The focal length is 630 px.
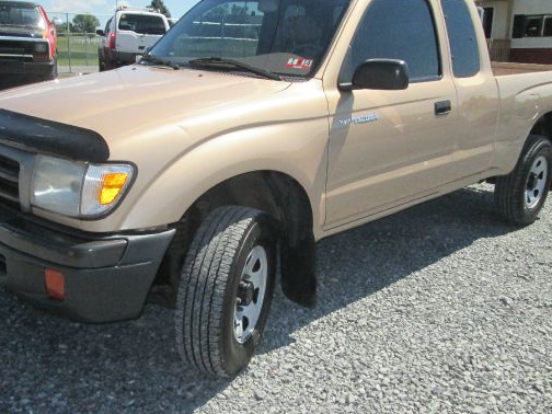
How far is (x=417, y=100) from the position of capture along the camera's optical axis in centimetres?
381

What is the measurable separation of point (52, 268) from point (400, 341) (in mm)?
1903

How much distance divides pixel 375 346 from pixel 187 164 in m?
1.49

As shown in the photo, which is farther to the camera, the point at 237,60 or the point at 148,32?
the point at 148,32

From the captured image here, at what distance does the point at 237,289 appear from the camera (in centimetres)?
273

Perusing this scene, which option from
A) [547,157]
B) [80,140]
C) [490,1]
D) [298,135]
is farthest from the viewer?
[490,1]

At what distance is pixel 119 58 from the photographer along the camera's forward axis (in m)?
15.3

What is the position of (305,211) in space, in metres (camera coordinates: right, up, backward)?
(0.15, -0.03, -3.23)

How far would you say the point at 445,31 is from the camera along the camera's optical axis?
4.21 m

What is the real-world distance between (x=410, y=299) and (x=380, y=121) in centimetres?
116

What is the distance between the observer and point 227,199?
3143 millimetres

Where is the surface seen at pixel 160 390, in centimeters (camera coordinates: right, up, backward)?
(-53, -84, -282)

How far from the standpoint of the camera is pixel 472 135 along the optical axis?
4399 millimetres

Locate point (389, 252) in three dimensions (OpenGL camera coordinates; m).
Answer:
(0.86, -0.34, -4.76)

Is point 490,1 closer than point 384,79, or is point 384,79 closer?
point 384,79

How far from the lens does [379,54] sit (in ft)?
12.0

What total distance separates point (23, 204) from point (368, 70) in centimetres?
180

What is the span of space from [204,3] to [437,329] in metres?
2.60

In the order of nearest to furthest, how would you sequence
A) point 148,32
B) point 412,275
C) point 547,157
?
point 412,275
point 547,157
point 148,32

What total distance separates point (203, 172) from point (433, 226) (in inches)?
133

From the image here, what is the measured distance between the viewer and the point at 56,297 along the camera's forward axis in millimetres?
2429

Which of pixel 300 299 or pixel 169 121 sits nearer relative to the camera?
pixel 169 121

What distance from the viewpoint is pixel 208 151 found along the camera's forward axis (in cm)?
261
